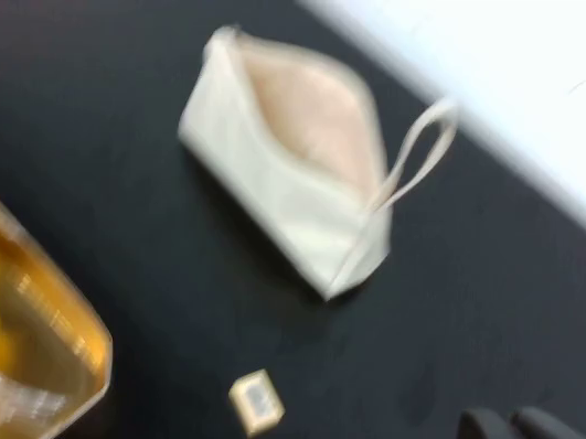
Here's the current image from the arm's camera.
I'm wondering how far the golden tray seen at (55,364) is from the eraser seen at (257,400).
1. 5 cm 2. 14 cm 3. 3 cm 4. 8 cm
2
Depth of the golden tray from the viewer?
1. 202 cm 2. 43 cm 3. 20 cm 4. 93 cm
2
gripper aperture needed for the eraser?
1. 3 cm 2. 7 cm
1
